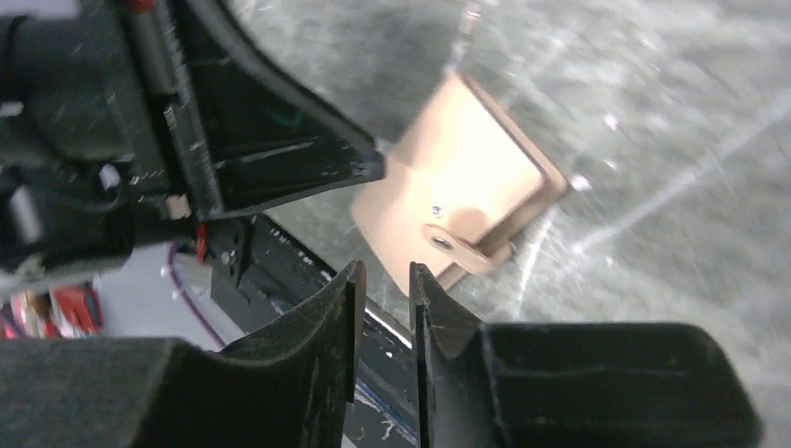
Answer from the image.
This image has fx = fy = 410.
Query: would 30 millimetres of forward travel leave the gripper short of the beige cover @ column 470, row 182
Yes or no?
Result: Yes.
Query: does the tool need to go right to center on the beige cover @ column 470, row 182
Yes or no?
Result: Yes.
